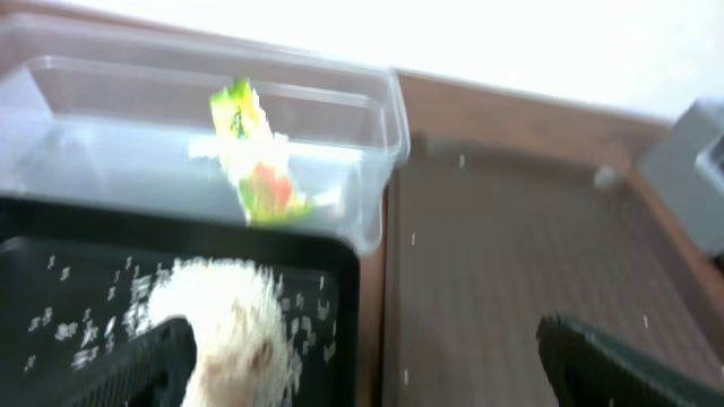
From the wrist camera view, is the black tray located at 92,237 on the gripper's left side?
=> Yes
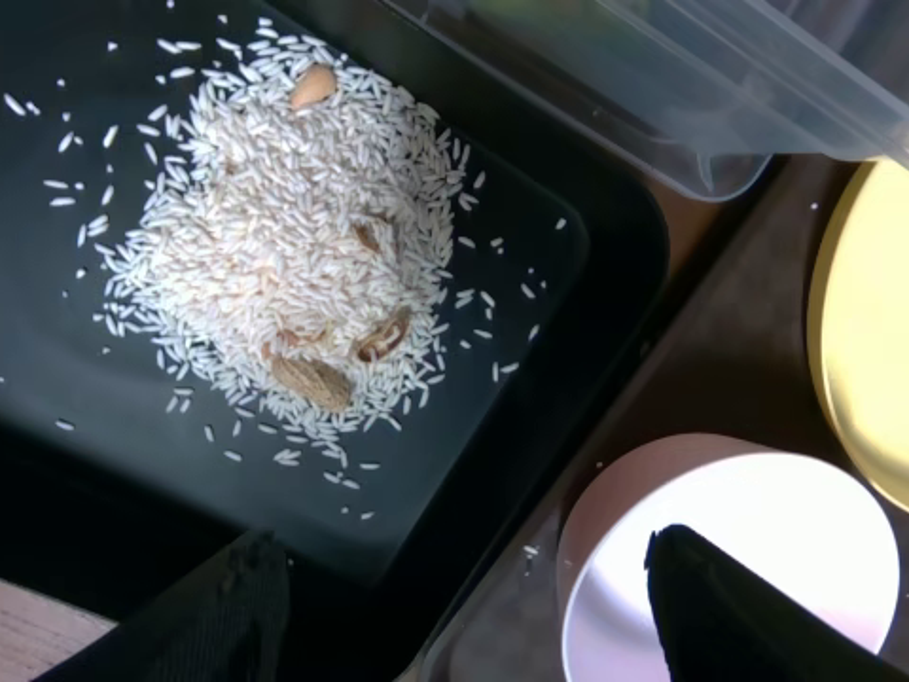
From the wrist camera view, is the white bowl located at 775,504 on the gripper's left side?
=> No
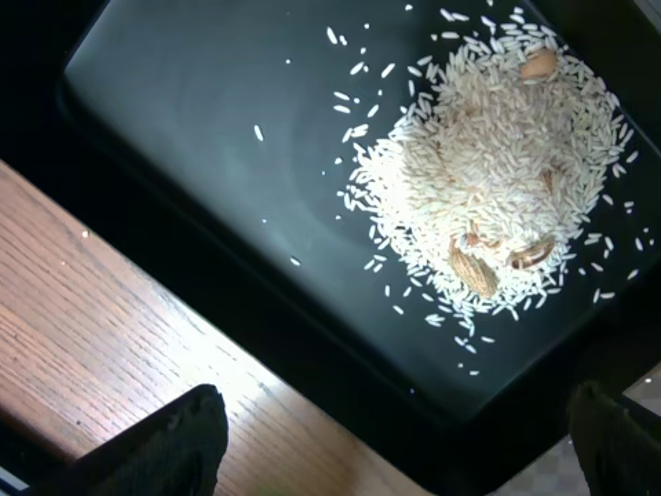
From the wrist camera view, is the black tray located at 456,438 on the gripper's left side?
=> No
